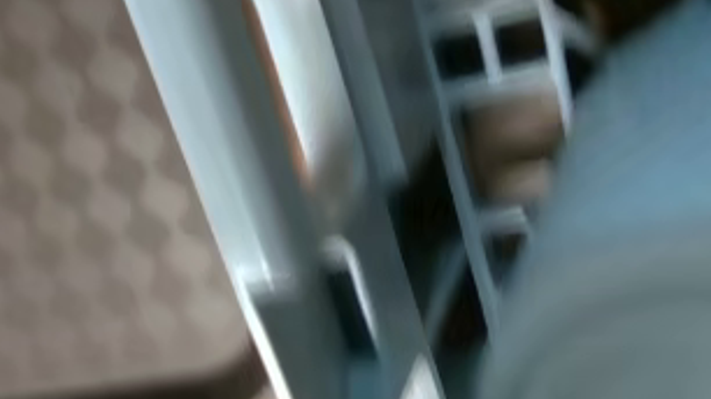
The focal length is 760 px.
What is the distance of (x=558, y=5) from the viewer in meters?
0.161

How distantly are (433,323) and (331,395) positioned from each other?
41 millimetres

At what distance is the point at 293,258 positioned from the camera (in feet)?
0.318

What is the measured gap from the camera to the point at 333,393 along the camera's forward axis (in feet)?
0.372

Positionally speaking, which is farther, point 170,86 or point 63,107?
point 63,107

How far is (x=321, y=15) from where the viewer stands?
121mm

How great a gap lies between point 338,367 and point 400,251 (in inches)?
1.15

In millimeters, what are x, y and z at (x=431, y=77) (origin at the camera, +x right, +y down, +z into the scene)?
(17, -26, 164)

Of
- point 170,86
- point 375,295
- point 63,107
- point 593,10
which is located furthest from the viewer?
point 63,107

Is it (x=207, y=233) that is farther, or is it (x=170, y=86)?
(x=207, y=233)

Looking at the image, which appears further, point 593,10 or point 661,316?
point 593,10

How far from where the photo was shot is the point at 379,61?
13.4 centimetres

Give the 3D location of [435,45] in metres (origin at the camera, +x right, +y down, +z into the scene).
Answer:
(0.018, -0.034, 0.166)

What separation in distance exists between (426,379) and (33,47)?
0.136m

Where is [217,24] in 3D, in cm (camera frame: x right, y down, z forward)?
(-1.6, -2.0, 9.0)

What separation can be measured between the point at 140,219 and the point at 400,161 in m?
0.104

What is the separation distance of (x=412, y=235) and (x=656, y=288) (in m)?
0.062

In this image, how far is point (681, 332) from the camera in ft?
0.297

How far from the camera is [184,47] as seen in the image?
0.289 feet

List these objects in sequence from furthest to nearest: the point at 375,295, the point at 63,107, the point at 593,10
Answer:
the point at 63,107, the point at 593,10, the point at 375,295

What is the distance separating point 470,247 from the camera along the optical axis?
17.8 cm

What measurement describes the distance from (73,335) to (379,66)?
0.150 meters

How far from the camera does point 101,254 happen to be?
0.221 m
